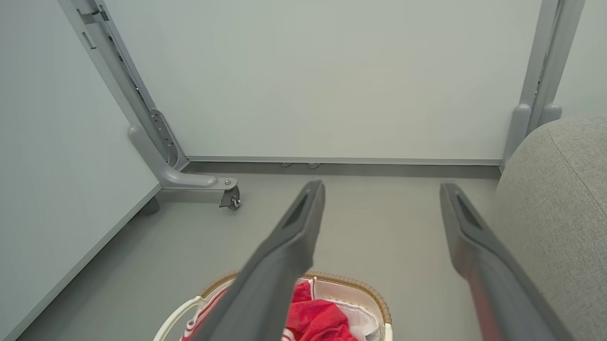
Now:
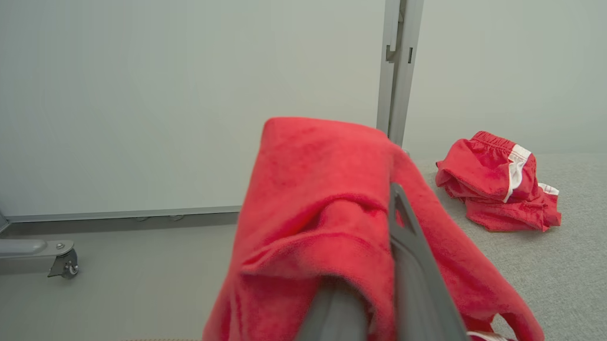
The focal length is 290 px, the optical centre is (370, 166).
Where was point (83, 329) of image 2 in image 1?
[246, 252]
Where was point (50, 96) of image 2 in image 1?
[217, 51]
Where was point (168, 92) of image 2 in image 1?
[313, 43]
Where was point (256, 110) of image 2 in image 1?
[393, 58]
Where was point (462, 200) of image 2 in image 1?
out of view
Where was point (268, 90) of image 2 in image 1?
[407, 36]
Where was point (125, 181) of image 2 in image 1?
[275, 130]
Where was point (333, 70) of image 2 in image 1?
[481, 7]
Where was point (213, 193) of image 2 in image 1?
[346, 144]
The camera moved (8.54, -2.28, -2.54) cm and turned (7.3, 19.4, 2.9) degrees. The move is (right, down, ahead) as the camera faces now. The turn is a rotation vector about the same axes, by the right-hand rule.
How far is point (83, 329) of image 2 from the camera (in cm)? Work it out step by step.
Same point in image 1: (246, 252)
Lens distortion: too large to triangulate
Depth ≈ 53.9 cm
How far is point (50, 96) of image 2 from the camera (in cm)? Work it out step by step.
Same point in image 1: (217, 51)
Lens distortion: too large to triangulate
Depth ≈ 57.1 cm
